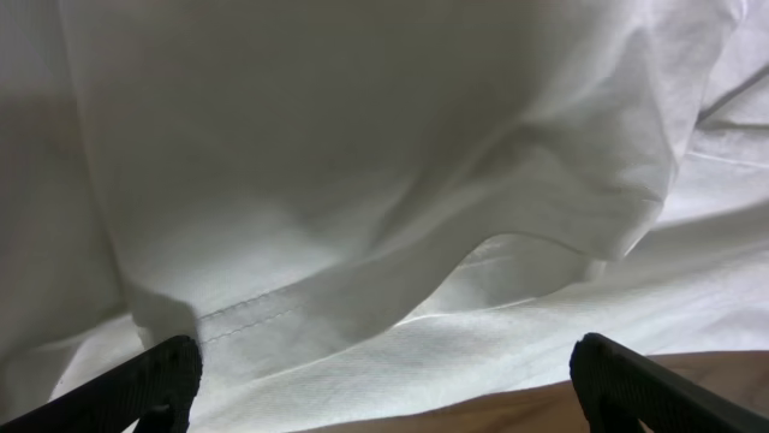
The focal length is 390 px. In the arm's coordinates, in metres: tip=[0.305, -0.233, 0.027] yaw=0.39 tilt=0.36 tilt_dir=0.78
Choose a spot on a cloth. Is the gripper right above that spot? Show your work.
Cloth: pixel (349, 184)
Going straight down, the gripper lands at: (360, 310)
Gap right in the image ≈ -0.001 m
Gap up in the image ≈ 0.036 m
Image right, in the arm's axes = (cos(yaw), sin(yaw)) = (cos(0.39), sin(0.39)) = (0.925, 0.380)
Image up, in the arm's axes = (-sin(yaw), cos(yaw)) = (-0.380, 0.925)
Move = gap right * image right + gap up * image up = -0.001 * (0.925, 0.380) + 0.036 * (-0.380, 0.925) = (-0.015, 0.033) m
Goal = tip + move = (0.305, -0.233) + (-0.015, 0.033) = (0.290, -0.200) m
Distance to move = sqrt((-0.015)^2 + 0.033^2) = 0.036 m
Lined up (within 0.02 m)? 0.036 >= 0.02, so no
